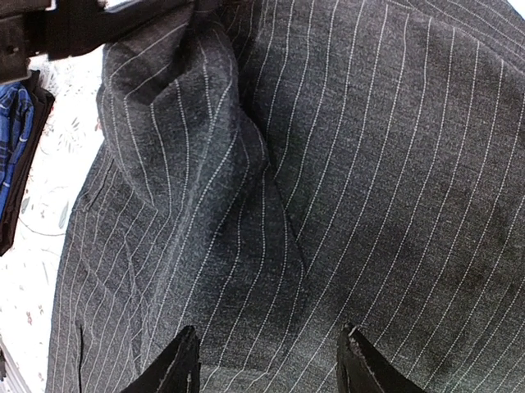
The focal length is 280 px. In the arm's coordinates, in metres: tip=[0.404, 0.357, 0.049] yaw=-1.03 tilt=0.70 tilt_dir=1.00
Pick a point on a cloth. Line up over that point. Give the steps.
Cloth: pixel (307, 172)
Spot straight below the gripper: (288, 319)
Error right in the picture ≈ 0.010 m
Error up in the picture ≈ 0.069 m
Picture right, in the arm's axes = (cos(yaw), sin(yaw)) = (cos(-1.03), sin(-1.03)) = (0.515, -0.857)
Picture up, in the arm's axes = (-sin(yaw), cos(yaw)) = (0.857, 0.515)
Move = error right * picture right + error up * picture up = 0.010 * (0.515, -0.857) + 0.069 * (0.857, 0.515) = (0.064, 0.027) m
Target = tip + move = (0.404, 0.357) + (0.064, 0.027) = (0.468, 0.384) m
Length of the move = sqrt(0.064^2 + 0.027^2) = 0.069 m
Lined up to begin with (within 0.02 m)? 0.069 >= 0.02, so no
